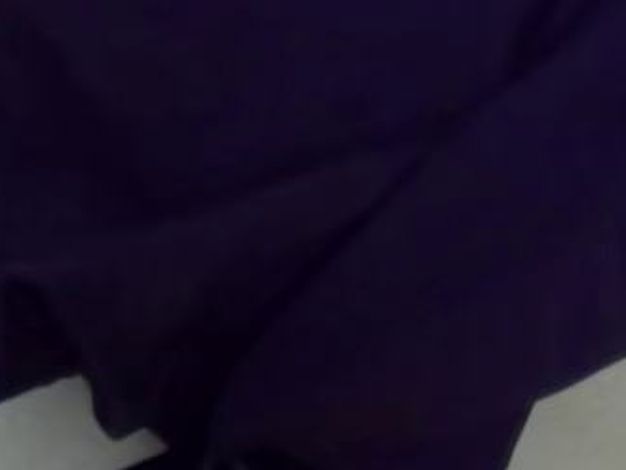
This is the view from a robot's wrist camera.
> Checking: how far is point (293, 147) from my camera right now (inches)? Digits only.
6.1
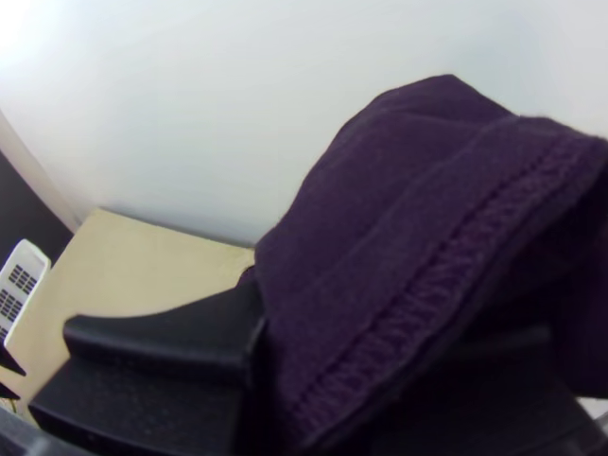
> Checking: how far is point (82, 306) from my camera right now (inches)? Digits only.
24.5
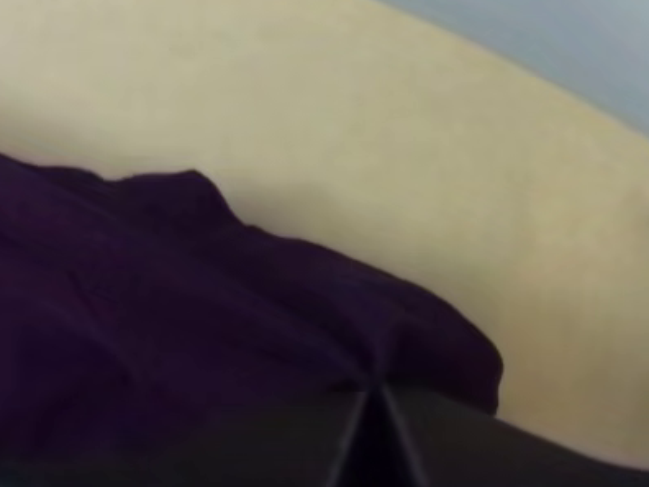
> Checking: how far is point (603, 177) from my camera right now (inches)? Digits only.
8.5
